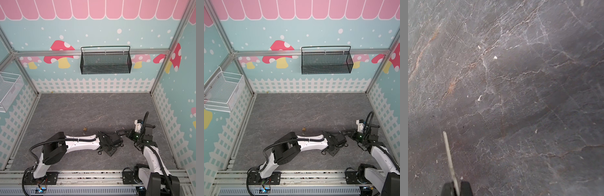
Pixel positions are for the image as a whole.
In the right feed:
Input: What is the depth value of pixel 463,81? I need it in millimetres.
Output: 224mm or so.
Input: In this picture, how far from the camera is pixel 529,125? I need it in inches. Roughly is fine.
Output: 7in or so.
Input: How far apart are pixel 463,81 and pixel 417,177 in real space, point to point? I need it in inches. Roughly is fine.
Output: Best guess: 7in.
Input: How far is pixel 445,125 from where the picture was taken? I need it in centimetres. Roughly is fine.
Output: Depth: 23cm.
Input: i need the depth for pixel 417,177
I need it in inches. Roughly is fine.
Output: Estimated at 10in.
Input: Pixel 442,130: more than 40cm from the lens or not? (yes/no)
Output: no
